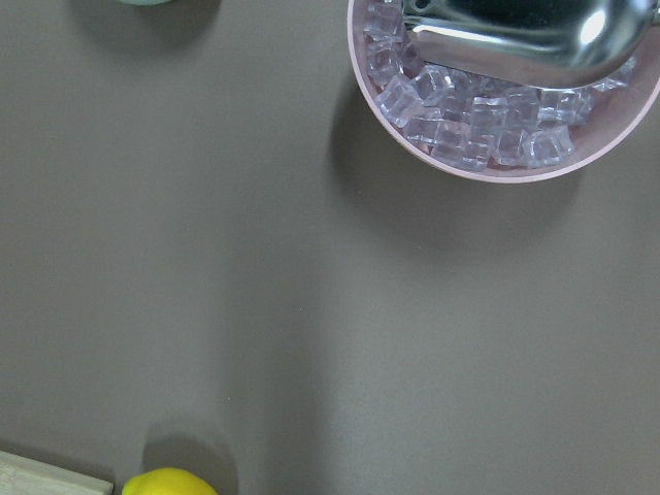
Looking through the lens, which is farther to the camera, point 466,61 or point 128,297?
point 128,297

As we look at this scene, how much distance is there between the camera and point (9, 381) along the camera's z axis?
16.04 inches

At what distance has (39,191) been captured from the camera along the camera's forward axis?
40.6 centimetres

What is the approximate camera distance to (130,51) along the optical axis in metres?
0.402

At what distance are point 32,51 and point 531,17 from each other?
397 millimetres

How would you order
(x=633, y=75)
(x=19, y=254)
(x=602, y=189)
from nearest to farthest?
(x=633, y=75) < (x=602, y=189) < (x=19, y=254)

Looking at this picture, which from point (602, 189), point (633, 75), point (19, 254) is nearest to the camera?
point (633, 75)

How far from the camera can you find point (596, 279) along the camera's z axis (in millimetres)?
381

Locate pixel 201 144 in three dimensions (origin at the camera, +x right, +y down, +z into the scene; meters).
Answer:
(-0.108, -0.085, 0.399)

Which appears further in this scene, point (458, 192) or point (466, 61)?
point (458, 192)

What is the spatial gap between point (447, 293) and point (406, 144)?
0.141 metres

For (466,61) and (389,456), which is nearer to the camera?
(466,61)

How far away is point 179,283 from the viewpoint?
0.399 m

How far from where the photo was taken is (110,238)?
0.403 metres

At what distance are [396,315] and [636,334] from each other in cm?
19.1

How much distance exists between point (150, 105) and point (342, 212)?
0.610 ft

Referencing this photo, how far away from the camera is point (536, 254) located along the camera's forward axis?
38.4cm

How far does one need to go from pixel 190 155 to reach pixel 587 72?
0.297 m

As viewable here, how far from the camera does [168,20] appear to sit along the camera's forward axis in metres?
0.400

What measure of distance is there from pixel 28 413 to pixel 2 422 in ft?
0.082

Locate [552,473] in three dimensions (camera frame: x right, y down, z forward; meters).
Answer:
(0.178, 0.184, 0.383)

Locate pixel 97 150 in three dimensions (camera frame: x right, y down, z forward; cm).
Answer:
(-19.8, -8.1, 40.3)

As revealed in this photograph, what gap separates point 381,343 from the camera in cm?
39.0
